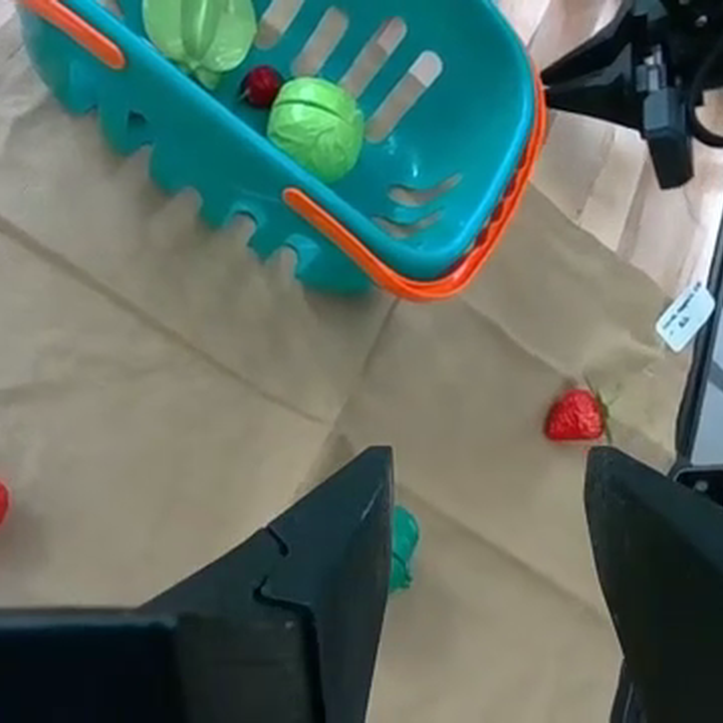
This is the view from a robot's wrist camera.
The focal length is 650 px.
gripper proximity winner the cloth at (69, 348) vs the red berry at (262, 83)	the cloth
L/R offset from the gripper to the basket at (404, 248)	left: 2.6 centimeters
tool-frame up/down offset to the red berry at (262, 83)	up: 8.0 centimeters
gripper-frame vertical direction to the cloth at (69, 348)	down
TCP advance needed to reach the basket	16.4 centimeters
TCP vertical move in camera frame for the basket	up
